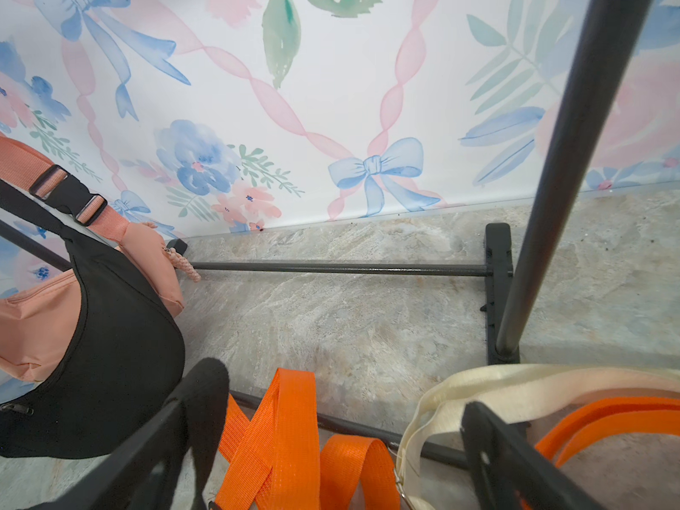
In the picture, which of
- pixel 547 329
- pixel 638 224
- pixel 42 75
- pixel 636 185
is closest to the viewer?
pixel 547 329

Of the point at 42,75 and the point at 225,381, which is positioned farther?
the point at 42,75

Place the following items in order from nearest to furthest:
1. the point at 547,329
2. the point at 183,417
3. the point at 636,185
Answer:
1. the point at 183,417
2. the point at 547,329
3. the point at 636,185

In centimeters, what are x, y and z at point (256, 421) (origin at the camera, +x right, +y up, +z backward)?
(-9.4, -17.4, -31.6)

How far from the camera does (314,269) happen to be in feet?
1.454

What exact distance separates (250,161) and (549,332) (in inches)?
18.03

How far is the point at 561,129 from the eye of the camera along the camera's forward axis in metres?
0.128

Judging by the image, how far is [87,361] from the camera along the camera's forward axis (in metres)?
0.374

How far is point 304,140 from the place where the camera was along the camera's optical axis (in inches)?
16.70

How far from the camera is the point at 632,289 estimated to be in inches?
12.07

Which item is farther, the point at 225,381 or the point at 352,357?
the point at 352,357

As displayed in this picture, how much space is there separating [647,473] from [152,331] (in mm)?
496

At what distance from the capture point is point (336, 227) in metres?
0.502

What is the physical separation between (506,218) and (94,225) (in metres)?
0.556

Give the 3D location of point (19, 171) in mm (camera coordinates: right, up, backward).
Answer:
(-364, 89, -310)

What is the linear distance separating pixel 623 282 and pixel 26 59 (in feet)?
2.655

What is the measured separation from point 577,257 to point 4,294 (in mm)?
965

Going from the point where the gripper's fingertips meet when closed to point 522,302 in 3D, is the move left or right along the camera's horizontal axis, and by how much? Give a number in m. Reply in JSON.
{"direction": "right", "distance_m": 0.136}

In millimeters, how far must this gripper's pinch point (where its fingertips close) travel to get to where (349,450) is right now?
191

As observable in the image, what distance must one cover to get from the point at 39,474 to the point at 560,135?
27.36 inches

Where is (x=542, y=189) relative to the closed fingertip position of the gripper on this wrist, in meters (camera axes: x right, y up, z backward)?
(0.105, 0.081, -0.053)

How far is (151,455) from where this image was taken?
2.84 inches

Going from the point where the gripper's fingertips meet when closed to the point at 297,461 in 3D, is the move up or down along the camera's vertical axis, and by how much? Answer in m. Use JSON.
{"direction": "down", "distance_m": 0.108}

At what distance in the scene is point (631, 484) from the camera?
0.226 m

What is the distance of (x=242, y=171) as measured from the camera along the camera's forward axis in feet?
1.593

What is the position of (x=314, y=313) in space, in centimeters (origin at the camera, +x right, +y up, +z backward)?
(-3.9, -7.9, -41.4)

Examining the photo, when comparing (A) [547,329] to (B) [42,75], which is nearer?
(A) [547,329]
